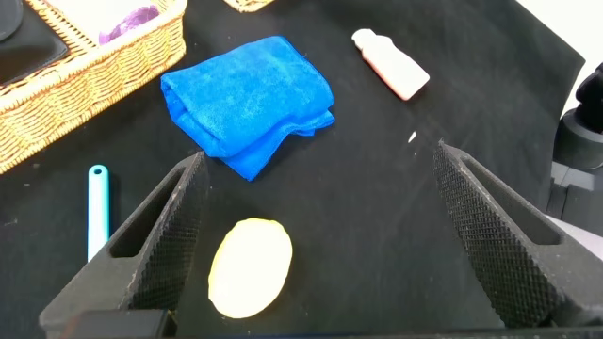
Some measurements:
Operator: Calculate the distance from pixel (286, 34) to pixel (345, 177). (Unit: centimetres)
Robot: The distance is about 20.8 centimetres.
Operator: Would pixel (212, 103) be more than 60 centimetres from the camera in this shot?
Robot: no
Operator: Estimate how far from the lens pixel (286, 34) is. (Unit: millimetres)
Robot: About 399 millimetres.
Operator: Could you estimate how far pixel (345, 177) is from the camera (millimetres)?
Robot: Somewhere near 336 millimetres.
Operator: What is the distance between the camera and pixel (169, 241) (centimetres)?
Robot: That's 8.5 centimetres.
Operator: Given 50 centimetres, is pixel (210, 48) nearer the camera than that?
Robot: yes
